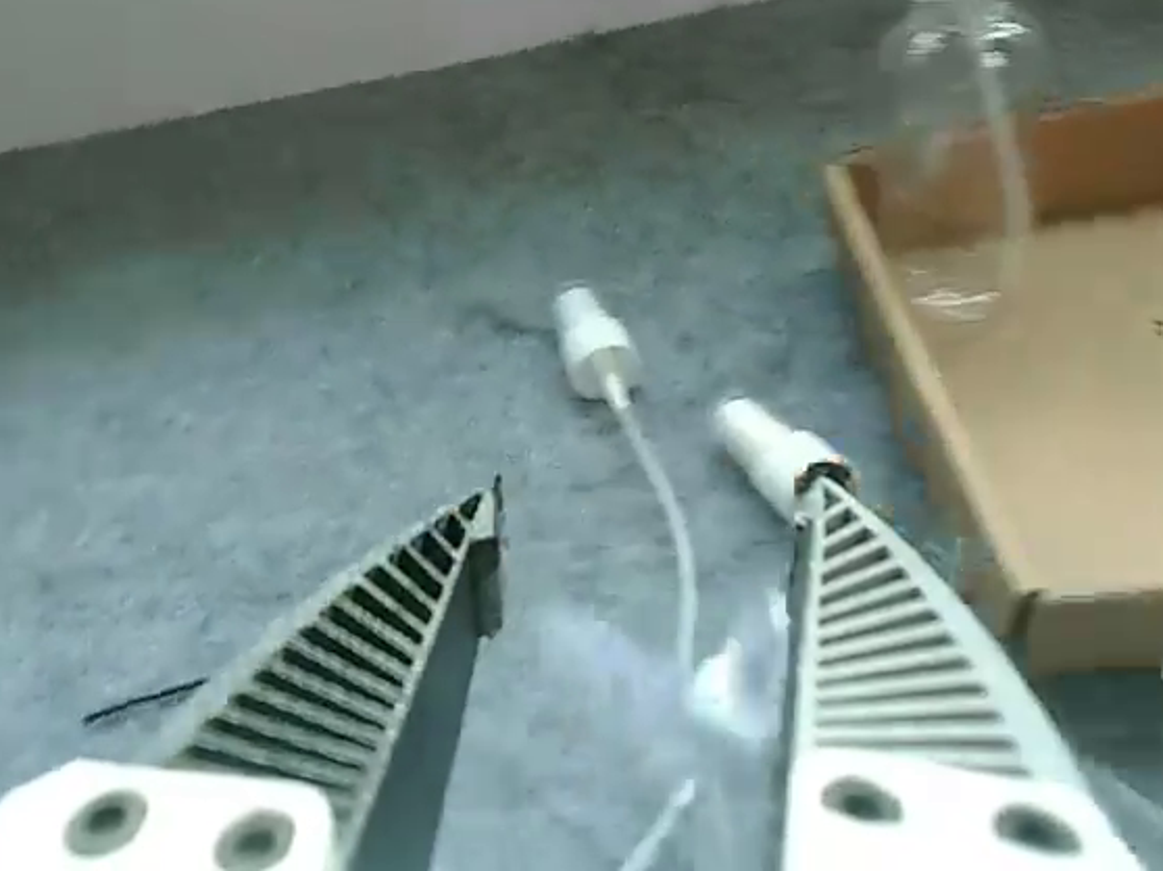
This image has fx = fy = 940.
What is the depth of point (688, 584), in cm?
26.1
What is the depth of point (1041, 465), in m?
0.257
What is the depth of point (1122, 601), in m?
0.193
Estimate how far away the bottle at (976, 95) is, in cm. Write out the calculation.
Real size ~ 3.7 cm
Edge pixels: (893, 94), (1041, 97)
Apparent size = sqrt((1041 - 893)**2 + (97 - 94)**2) = 148 px
Distance = focal length * real size / apparent size = 940 * 3.7 / 148 = 23.5 cm
